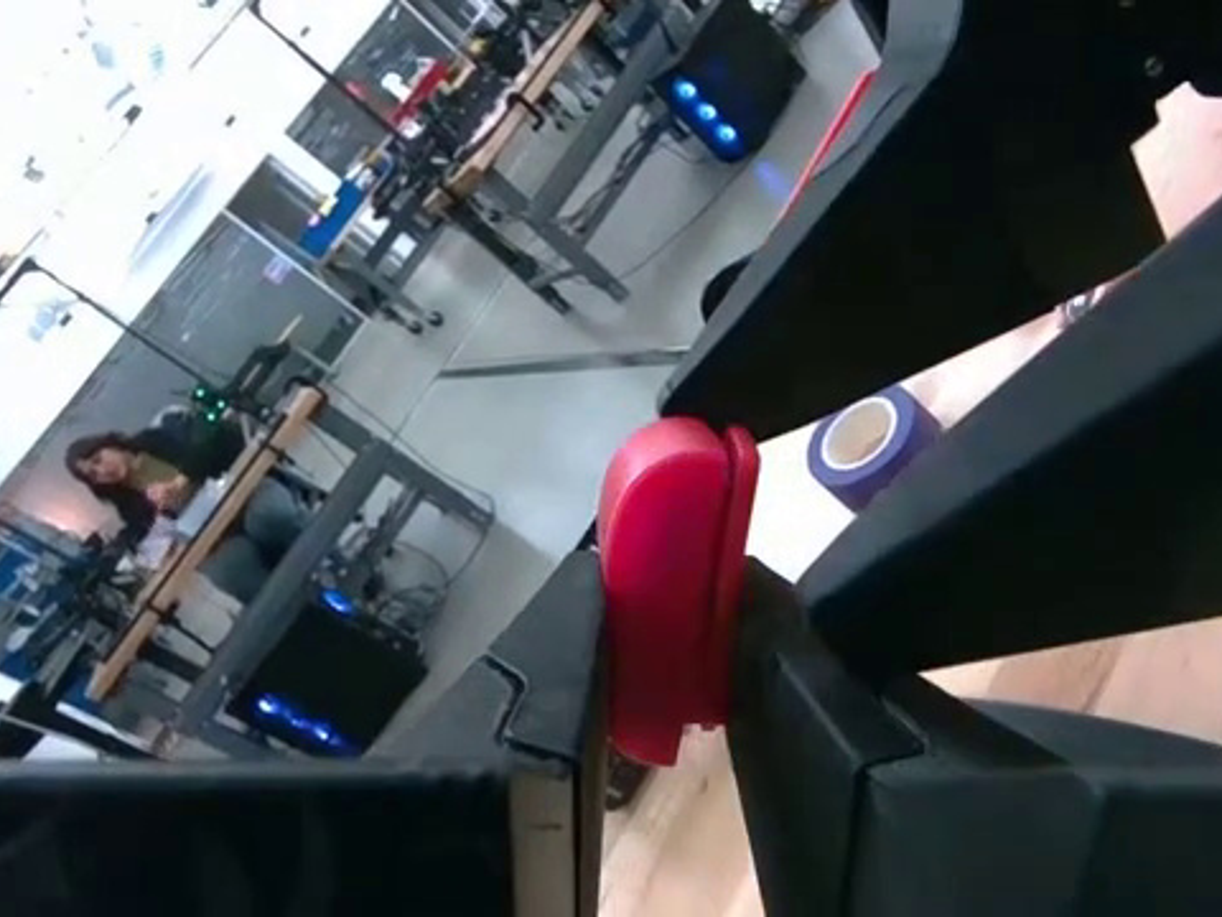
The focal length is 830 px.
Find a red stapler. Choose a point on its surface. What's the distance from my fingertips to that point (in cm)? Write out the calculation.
Where the fingertips would meet: pixel (667, 610), depth ≈ 11.0 cm
Red stapler: pixel (668, 625), depth ≈ 8.9 cm
Ahead = object depth - fingertip depth = 8.9 - 11.0 = -2.1 cm
Right of the fingertips ≈ -0.2 cm
Down from the fingertips ≈ -0.2 cm
Distance = √(ahead² + right² + down²) = √((-2.1)² + (-0.2)² + (-0.2)²) = 2.1 cm
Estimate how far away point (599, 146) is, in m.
3.581
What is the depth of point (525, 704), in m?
0.067
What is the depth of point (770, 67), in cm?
335.3
